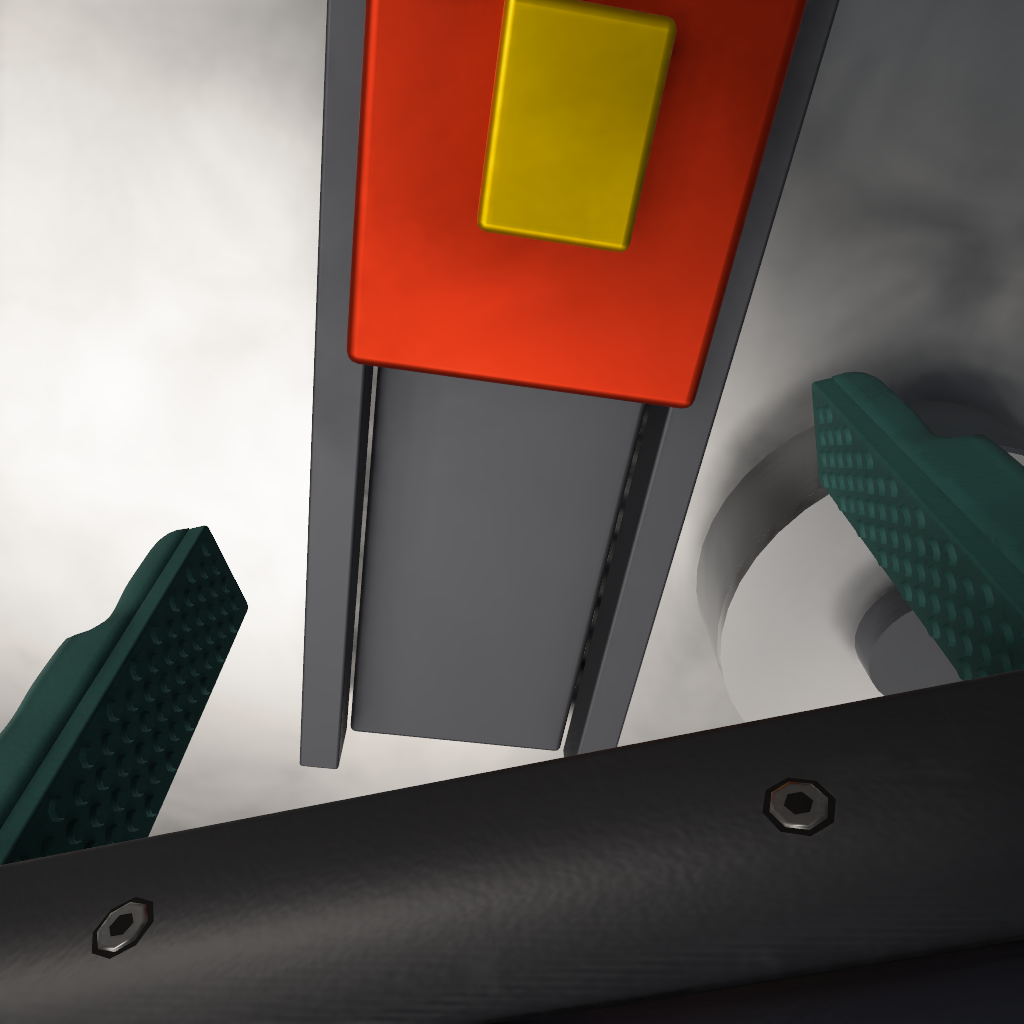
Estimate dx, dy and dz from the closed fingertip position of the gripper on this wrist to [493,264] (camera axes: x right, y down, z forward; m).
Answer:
(-0.003, -0.050, 0.020)

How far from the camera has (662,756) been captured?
63mm

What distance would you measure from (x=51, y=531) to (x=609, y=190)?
0.624ft

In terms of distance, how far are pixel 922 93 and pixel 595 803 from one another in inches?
7.70

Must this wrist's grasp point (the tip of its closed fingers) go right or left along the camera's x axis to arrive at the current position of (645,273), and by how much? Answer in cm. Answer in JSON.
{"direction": "right", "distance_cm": 2.8}

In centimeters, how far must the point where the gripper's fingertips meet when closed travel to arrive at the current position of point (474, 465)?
7.1

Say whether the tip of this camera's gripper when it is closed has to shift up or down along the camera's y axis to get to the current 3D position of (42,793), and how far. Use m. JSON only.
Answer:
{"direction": "down", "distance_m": 0.036}

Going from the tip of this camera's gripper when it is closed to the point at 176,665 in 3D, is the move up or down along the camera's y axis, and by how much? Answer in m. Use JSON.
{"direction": "down", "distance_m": 0.027}

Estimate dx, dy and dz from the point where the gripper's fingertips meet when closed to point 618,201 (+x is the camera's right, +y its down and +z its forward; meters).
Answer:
(0.020, -0.056, 0.002)

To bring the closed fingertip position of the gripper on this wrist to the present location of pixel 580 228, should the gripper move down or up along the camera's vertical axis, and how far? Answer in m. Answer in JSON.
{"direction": "up", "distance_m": 0.052}

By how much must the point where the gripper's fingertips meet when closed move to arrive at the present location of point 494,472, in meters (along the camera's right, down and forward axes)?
(-0.004, -0.009, 0.071)

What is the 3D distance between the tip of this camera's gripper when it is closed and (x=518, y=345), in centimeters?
4.5

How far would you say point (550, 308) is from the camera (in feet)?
0.58

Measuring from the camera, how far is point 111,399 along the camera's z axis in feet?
0.73

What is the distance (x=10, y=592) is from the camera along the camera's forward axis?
255 millimetres

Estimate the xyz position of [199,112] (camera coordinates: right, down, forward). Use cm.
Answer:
(-7.2, -9.1, 19.0)

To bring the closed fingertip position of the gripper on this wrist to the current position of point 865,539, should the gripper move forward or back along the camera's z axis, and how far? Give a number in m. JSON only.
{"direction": "back", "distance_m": 0.022}

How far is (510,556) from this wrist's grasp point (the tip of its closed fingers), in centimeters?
8.6

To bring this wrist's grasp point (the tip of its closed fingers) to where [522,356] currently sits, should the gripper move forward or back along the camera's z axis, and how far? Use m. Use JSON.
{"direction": "forward", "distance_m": 0.030}

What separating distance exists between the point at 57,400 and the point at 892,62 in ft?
0.73
